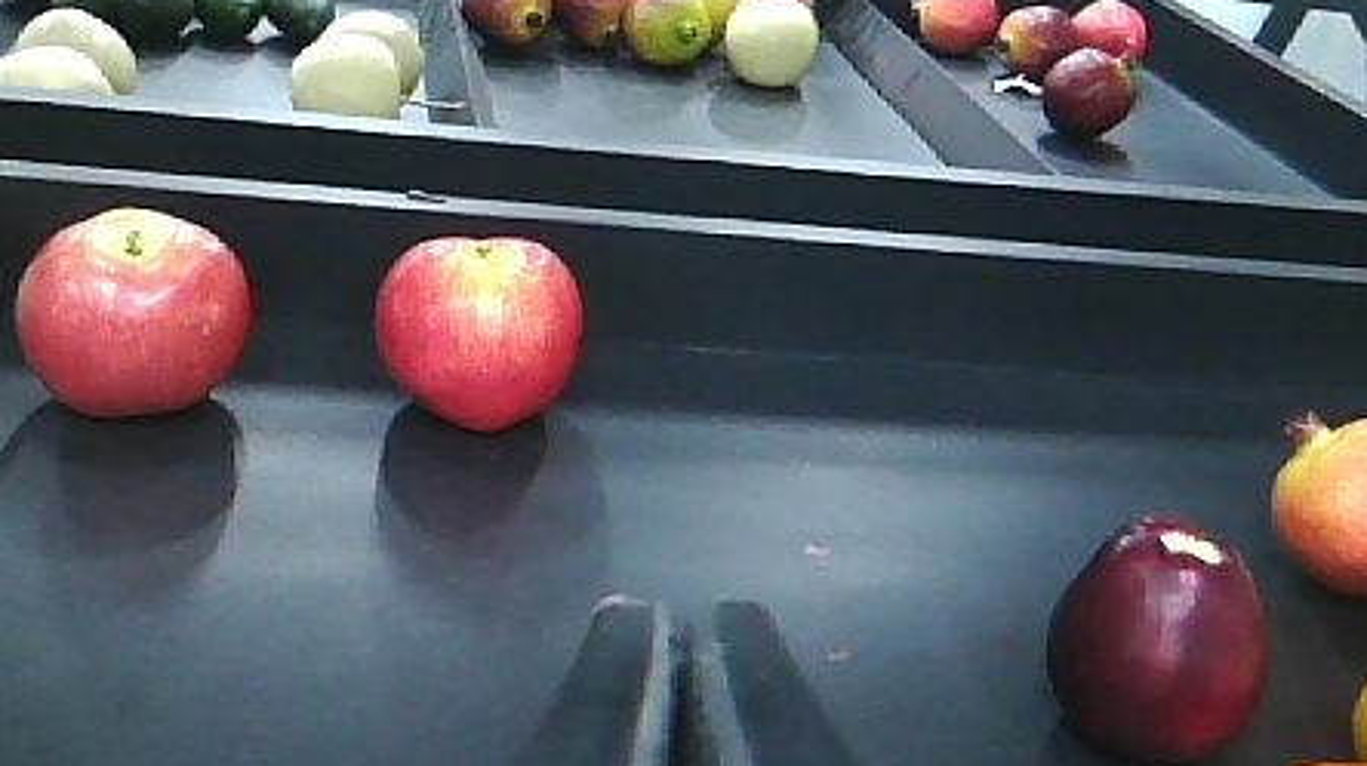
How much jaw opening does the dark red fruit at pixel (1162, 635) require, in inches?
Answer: 3.0in
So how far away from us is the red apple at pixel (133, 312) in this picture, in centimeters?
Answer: 66.1cm
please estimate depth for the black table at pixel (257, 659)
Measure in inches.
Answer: 21.9in
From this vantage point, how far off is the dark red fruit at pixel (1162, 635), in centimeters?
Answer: 53.4cm
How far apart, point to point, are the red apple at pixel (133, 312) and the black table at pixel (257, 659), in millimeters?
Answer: 185mm
